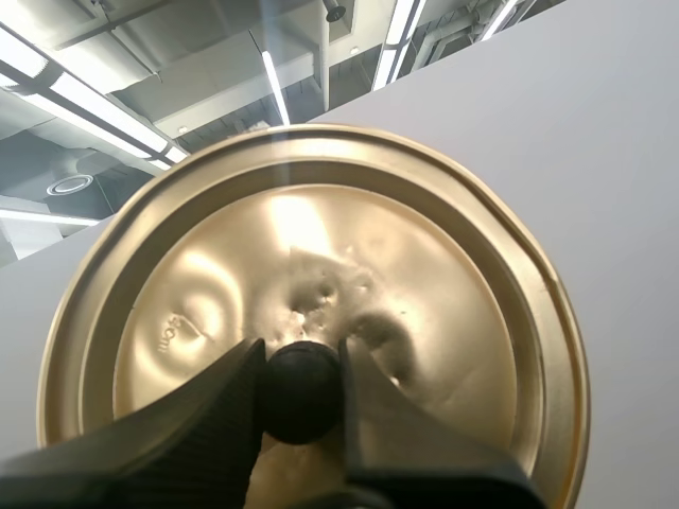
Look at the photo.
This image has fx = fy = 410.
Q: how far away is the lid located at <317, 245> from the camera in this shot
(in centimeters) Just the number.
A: 13.9
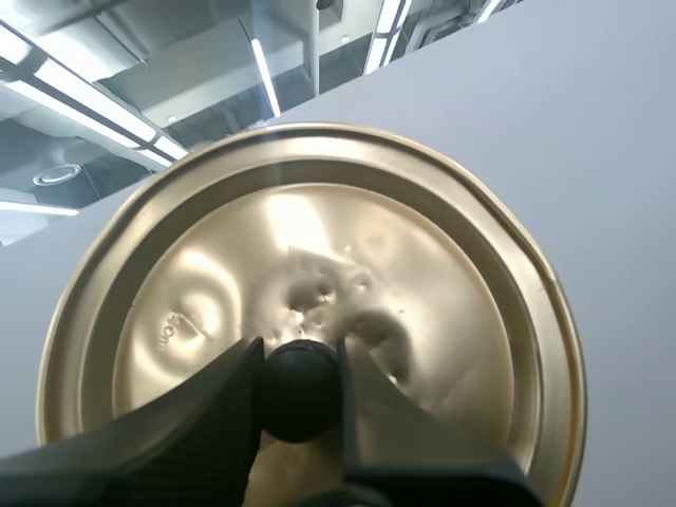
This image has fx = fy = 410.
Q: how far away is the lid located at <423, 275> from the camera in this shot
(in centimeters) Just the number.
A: 13.8
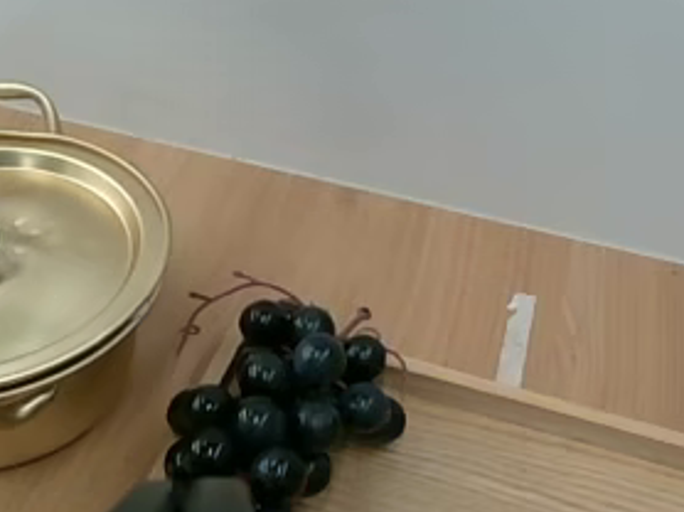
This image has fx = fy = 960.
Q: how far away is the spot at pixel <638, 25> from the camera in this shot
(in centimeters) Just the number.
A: 47.0
